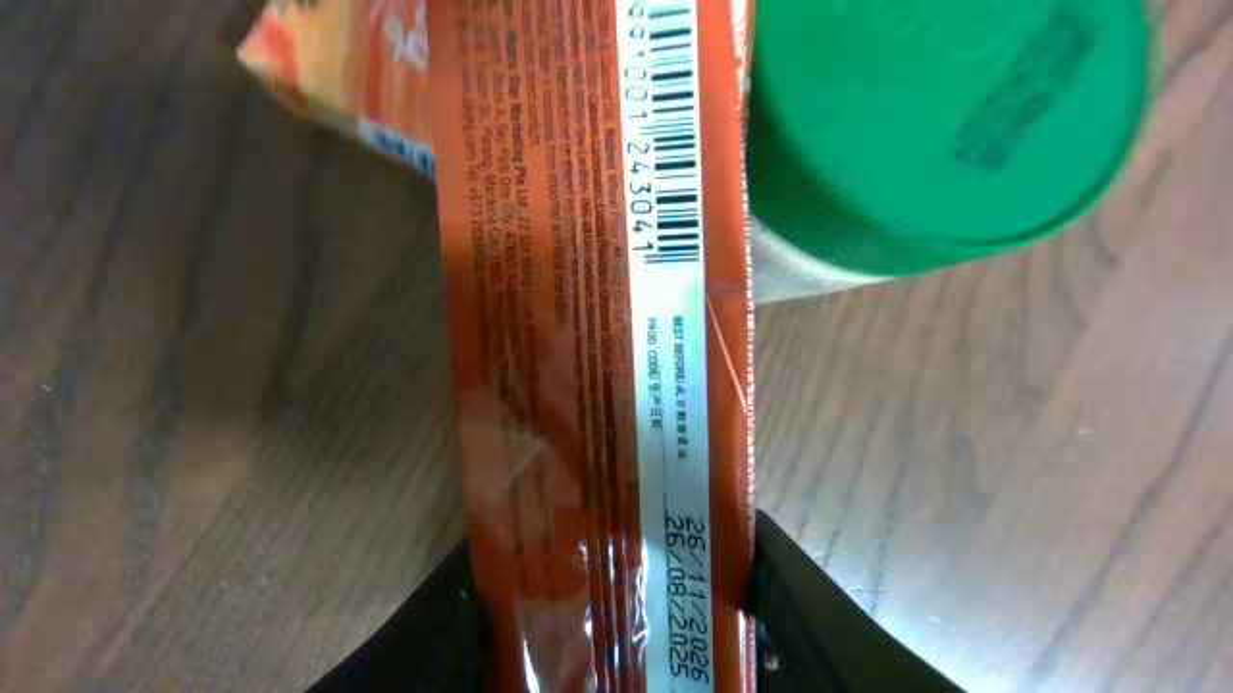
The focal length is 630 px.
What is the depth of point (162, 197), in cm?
14.7
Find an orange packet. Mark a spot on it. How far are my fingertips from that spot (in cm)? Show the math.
Where the fingertips would meet: at (609, 573), depth ≈ 9.5 cm
Orange packet: at (588, 95), depth ≈ 7.2 cm
Forward = object depth - fingertip depth = 7.2 - 9.5 = -2.3 cm
Right of the fingertips ≈ -0.2 cm
Down from the fingertips ≈ -6.4 cm
Straight-line distance = √(forward² + right² + down²) = √((-2.3)² + (-0.2)² + (-6.4)²) = 6.8 cm
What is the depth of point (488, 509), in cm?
7.8
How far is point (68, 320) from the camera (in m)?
0.14
